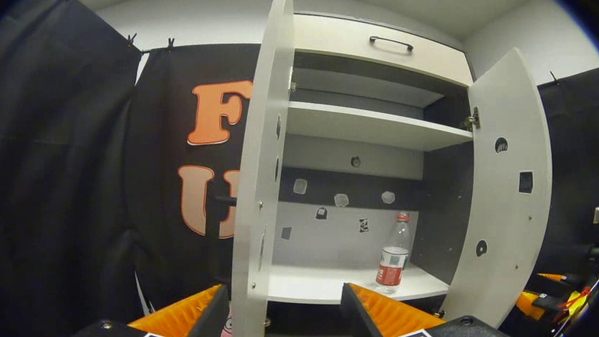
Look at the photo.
How far from the camera would you say the bottle at (394, 259) is?
The bottle at (394, 259) sits about 43.9 cm away.
Need depth of the cabinet shelf at (330, 283) from the camera.
Around 51.3 cm.
I want the one farther from the camera, the spot at pixel (181, 142) or the spot at pixel (258, 180).
The spot at pixel (181, 142) sits farther back.
Compute the depth of the spot at pixel (305, 11) in camera coordinates.
49.7 cm or so.
dist the spot at pixel (305, 11) to the cabinet shelf at (330, 283)?
81.9 cm
distance from camera to the spot at pixel (93, 124)?
Roughly 61.5 cm.
Estimate the camera's range to the spot at pixel (165, 146).
It's roughly 87.0 cm from the lens.
Could you estimate how far the spot at pixel (130, 93) is from the camera?
That's 82.7 cm.
